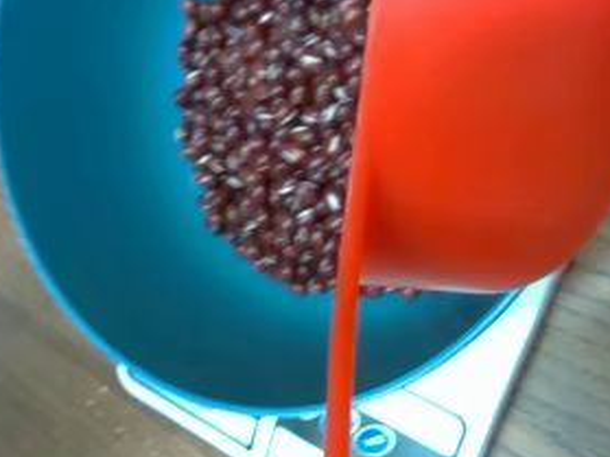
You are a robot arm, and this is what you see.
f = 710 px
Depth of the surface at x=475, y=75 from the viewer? About 9.5 cm.
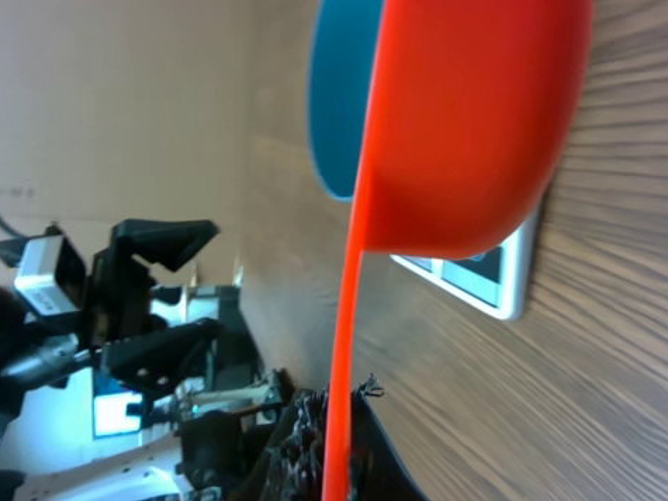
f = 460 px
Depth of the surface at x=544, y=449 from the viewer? About 26.5 cm.
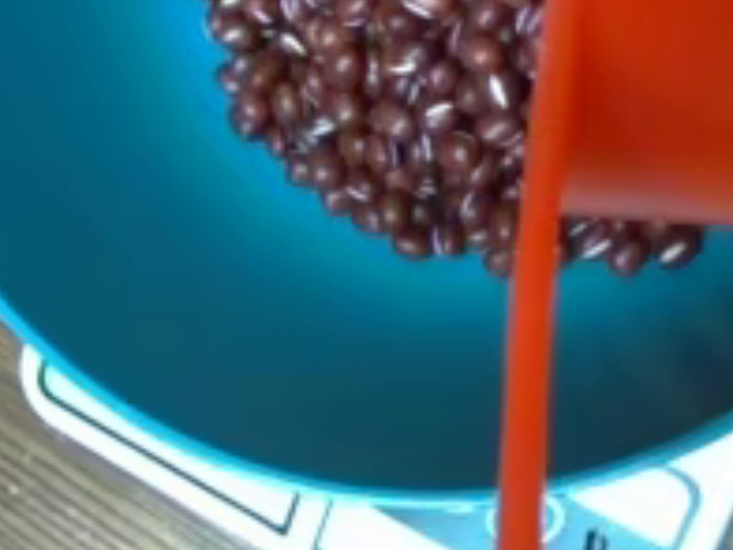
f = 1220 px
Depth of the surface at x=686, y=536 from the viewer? About 22.0 cm.
